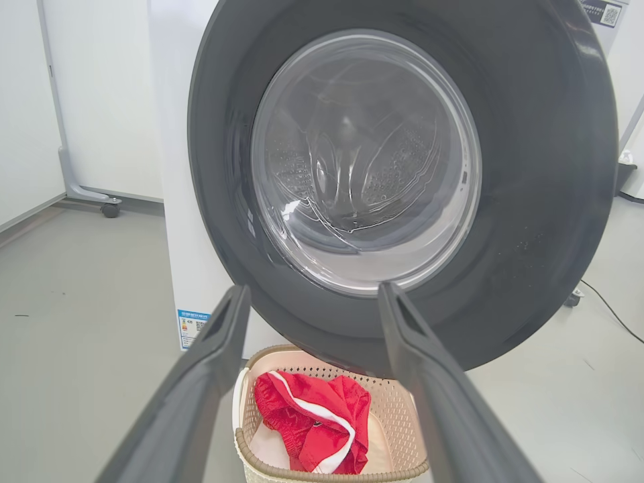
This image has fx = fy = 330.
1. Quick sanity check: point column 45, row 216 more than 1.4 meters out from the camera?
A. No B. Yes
A. No
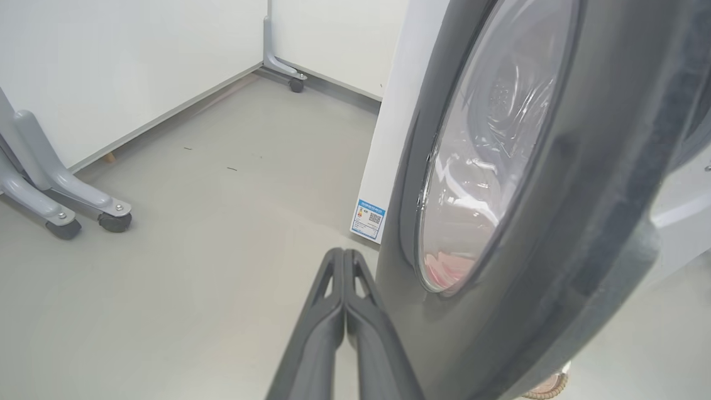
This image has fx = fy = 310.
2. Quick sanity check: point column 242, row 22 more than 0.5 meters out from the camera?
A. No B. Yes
B. Yes
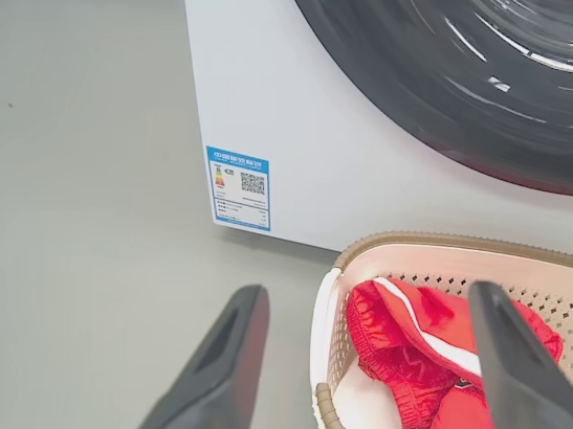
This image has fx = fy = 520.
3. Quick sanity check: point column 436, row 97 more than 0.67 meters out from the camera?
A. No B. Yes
A. No
